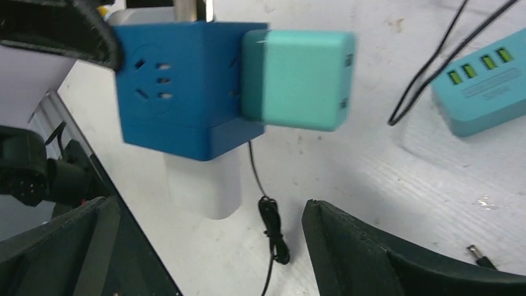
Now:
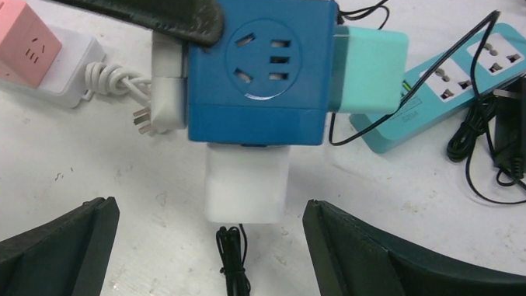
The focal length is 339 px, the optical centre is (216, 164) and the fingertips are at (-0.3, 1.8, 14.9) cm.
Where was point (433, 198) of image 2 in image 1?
[524, 196]
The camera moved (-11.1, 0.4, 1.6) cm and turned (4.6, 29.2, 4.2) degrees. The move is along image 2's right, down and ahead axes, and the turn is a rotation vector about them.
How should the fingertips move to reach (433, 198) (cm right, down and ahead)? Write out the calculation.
Match in image 1: (524, 196)
Lens distortion: small
Without the rotation = (524, 196) rotated by (-4.6, -29.2, -4.2) degrees = (298, 201)
Shift in x = 298 − 433 = -135 px
Pixels from centre = 298 − 216 = 82 px
Depth = (focal length × move right − pixels from centre × move ahead) ÷ shift = (339 × (-11.1) − 82 × 1.6) ÷ (-135) = (-3762.9 − 131.2) ÷ (-135) = -3894.1 ÷ (-135) = 28.8 cm
Right of the camera ≈ 18.7 cm
Down from the camera ≈ 3.0 cm
From the fingertips = (right, down, depth) − fingertips = (18.7, 3.0, 28.8) − (-0.3, 1.8, 14.9) = (19.0, 1.2, 13.9) cm
Would the fingertips close on that exact spot? no
